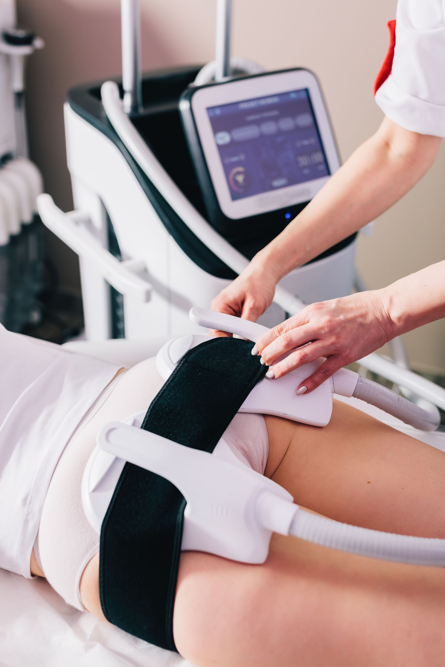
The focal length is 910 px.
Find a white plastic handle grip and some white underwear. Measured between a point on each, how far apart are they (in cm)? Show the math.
White plastic handle grip: pixel (95, 251), depth ~ 154.9 cm
White underwear: pixel (66, 480), depth ~ 102.0 cm
Difference across the image ~ 30.6 cm
Depth difference = 154.9 - 102.0 = 52.9 cm
Straight-line distance = sqrt(difference across the image**2 + depth difference**2) = sqrt(30.6**2 + 52.9**2) = 61.1 cm
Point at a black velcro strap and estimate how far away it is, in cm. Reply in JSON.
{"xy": [158, 498], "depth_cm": 98.4}
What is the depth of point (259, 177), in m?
1.567
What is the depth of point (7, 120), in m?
2.060
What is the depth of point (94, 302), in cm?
178.0
